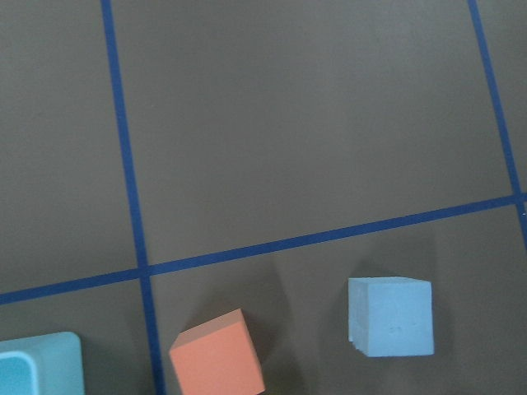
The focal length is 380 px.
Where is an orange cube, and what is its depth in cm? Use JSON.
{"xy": [212, 355], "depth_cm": 31.3}
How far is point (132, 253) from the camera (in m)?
0.372
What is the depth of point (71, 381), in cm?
32.3
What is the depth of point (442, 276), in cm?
39.6
